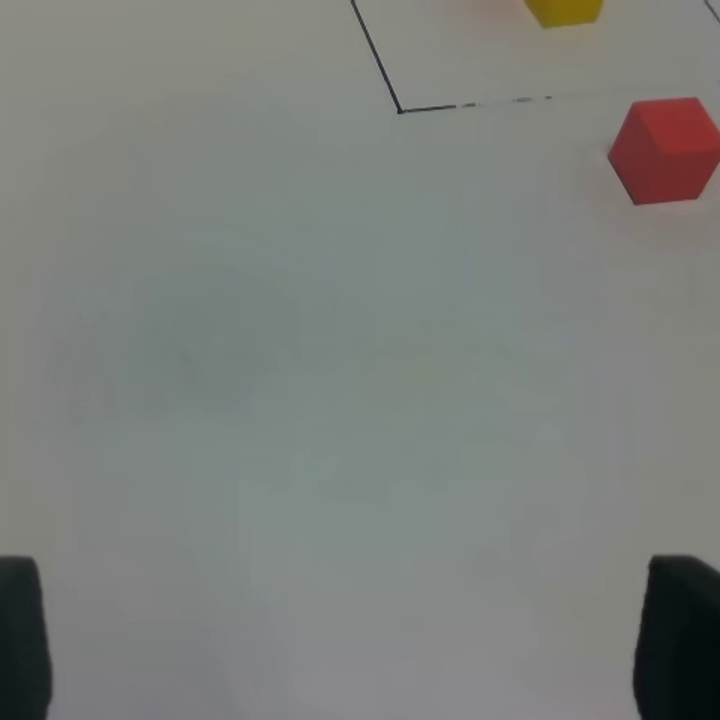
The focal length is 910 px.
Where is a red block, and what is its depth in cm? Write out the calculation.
Position in the image: (669, 149)
Opposite edges: (665, 99), (672, 200)
Apparent span = sqrt((672 - 665)^2 + (200 - 99)^2) = 101 px
Actual span ≈ 5.1 cm
Distance = focal length * actual span / apparent span = 910 * 5.1 / 101 = 46.0 cm
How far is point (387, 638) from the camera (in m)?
0.339
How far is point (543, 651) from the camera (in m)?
0.340
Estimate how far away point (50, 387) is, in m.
0.392
